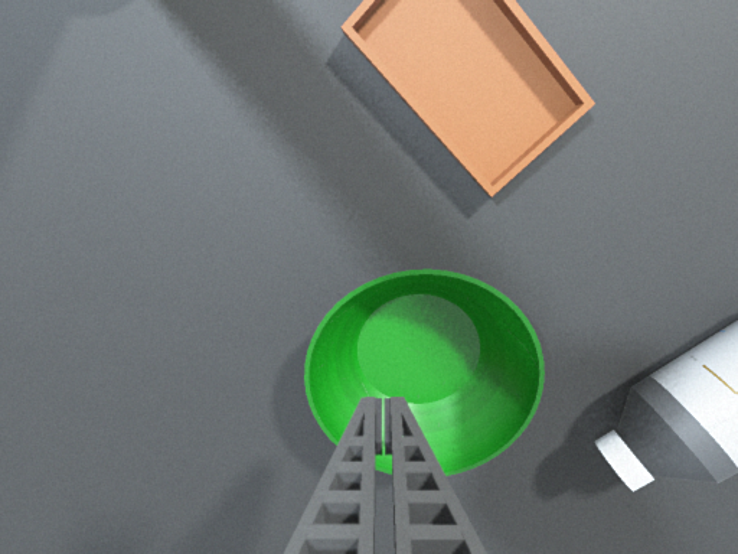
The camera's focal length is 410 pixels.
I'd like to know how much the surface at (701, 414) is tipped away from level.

48 degrees

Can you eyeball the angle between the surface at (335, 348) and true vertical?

37 degrees

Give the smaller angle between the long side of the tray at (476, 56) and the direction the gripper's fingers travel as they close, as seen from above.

47 degrees

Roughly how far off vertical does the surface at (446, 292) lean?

42 degrees

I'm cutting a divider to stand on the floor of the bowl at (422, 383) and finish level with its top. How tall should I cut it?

3 centimetres

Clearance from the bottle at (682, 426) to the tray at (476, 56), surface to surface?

14 centimetres

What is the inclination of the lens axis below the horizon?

72 degrees

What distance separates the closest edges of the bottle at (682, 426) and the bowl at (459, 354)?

5 centimetres

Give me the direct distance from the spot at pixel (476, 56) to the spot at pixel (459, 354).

16 centimetres

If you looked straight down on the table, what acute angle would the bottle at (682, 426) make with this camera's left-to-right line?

42 degrees

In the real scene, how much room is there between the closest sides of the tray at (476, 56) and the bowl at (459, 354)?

4 centimetres

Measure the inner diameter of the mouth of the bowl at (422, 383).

12 centimetres

